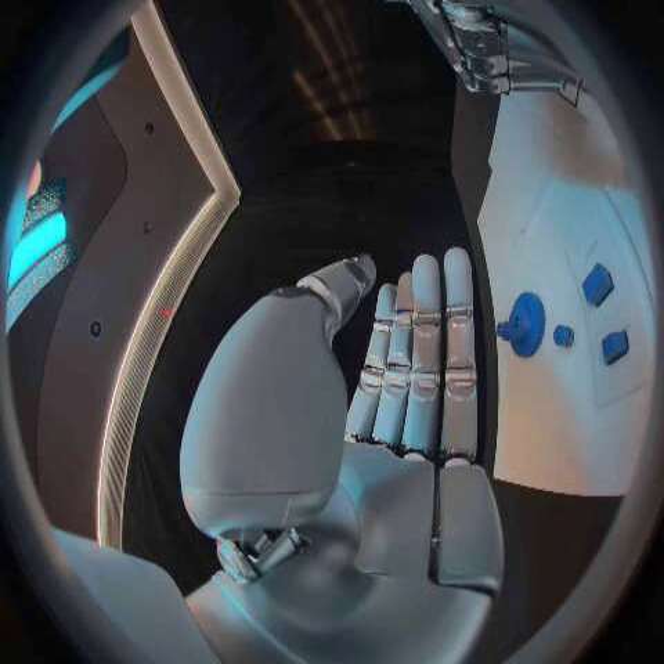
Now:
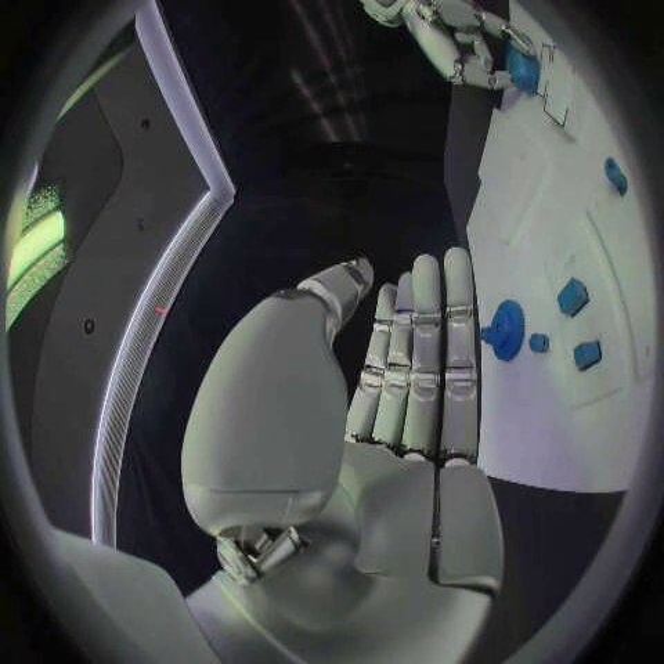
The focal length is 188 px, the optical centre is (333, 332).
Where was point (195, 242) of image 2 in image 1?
[201, 244]
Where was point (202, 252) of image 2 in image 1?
[208, 254]
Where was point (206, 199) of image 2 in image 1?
[212, 202]
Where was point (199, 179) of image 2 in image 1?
[204, 181]
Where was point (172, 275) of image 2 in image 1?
[177, 278]
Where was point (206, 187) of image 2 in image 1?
[211, 189]
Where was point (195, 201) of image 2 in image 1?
[201, 203]
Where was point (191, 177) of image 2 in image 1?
[196, 180]
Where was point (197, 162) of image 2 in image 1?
[201, 165]
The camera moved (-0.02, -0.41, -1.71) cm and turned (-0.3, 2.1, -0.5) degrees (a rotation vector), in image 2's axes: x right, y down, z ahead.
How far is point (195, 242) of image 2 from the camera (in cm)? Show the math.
Same point in image 1: (201, 244)
Lens distortion: too large to triangulate
Depth: about 134.0 cm
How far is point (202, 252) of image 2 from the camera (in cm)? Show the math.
Same point in image 1: (208, 254)
Lens distortion: too large to triangulate
Depth: about 137.6 cm
